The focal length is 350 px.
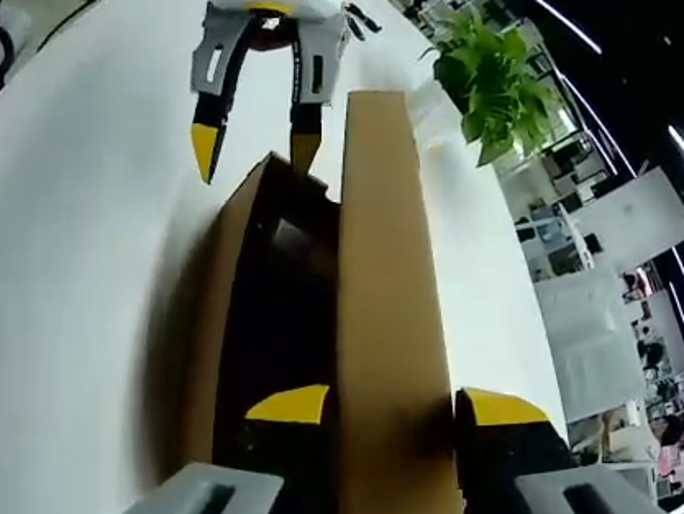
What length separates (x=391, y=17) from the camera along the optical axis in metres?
1.271

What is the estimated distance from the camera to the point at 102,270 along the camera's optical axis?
0.222 metres

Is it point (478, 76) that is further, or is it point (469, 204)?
point (469, 204)

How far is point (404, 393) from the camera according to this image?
11.1 cm

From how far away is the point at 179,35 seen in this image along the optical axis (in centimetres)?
36.4

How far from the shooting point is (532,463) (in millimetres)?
60

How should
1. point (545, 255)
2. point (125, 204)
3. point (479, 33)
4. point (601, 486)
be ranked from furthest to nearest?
point (545, 255)
point (479, 33)
point (125, 204)
point (601, 486)

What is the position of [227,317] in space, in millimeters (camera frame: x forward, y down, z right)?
(190, 35, -66)

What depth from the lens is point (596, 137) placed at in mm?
4320

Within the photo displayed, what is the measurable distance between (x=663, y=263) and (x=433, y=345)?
586.8 centimetres

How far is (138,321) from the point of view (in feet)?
0.752

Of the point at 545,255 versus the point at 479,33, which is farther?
the point at 545,255

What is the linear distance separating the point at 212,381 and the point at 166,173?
0.210 metres

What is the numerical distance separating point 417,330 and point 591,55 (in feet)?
18.926

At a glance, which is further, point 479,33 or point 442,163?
point 442,163

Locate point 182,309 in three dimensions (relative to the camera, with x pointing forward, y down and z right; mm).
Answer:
(260, 44, -131)

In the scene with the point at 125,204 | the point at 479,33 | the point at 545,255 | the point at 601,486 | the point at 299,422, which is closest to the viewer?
the point at 601,486

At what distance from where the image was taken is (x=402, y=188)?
0.167m

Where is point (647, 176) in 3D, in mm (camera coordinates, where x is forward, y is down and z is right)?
(3713, -1188, 4698)

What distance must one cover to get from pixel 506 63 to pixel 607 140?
557.4cm

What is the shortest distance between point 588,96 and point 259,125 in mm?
6151

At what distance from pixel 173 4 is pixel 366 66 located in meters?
0.503

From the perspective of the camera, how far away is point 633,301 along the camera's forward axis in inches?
150.08
